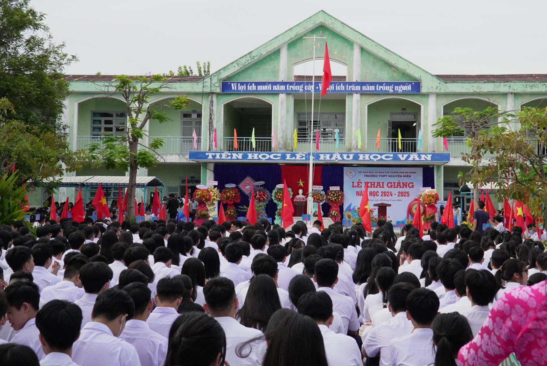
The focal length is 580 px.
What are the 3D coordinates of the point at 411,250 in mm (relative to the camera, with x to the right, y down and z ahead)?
(1675, 818, 7054)

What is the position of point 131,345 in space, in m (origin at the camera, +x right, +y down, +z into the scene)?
(-0.80, 0.92, 3.35)

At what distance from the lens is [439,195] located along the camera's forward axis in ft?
76.1

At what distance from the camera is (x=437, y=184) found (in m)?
23.2

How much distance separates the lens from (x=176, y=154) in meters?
24.3

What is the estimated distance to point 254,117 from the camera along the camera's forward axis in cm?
2762

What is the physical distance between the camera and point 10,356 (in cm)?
241

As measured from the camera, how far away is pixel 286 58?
76.7 feet

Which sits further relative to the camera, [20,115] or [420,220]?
[20,115]

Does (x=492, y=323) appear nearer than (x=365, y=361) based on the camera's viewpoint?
Yes

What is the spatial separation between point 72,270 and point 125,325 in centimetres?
177

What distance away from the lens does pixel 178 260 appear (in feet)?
22.7

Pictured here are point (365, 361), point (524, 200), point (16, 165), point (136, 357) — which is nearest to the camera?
point (136, 357)

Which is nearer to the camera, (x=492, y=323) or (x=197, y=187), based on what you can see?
(x=492, y=323)

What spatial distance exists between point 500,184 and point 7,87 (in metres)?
15.4

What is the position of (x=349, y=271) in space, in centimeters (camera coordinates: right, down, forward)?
(86, 100, 660)

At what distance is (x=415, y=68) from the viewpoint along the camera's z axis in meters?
22.9

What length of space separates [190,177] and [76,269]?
20.3 meters

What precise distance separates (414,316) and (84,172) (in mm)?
23501

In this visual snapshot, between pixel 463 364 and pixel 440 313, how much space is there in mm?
1159

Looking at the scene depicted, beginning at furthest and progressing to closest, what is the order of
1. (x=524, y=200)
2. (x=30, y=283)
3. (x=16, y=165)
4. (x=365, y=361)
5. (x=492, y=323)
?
(x=16, y=165) → (x=524, y=200) → (x=365, y=361) → (x=30, y=283) → (x=492, y=323)

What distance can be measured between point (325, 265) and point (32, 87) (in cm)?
1620

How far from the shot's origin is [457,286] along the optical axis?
4714mm
